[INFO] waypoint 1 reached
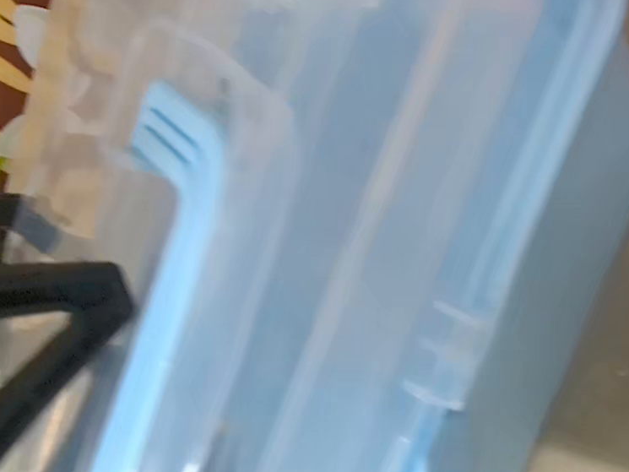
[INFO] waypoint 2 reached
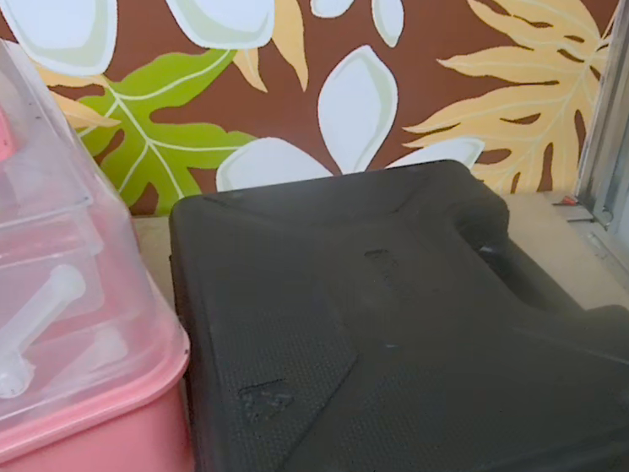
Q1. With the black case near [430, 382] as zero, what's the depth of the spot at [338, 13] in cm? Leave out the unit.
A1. 24.4

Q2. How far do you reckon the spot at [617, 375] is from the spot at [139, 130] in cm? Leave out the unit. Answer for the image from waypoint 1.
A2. 15.5

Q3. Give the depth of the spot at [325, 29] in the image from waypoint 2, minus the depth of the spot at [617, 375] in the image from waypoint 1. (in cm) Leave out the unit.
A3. 28.2

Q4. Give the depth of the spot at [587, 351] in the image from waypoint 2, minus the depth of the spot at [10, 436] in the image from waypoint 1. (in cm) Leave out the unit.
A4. 7.9

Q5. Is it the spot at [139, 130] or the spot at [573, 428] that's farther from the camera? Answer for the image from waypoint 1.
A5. spot at [573, 428]

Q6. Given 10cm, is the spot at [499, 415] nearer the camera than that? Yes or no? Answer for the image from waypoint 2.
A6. no

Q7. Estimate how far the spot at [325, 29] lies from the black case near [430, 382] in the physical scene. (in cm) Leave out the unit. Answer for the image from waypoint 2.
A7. 31.6

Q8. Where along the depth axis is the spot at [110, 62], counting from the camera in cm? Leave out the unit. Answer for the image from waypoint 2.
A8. 45.3

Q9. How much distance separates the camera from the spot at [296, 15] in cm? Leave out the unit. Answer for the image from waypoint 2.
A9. 44.8

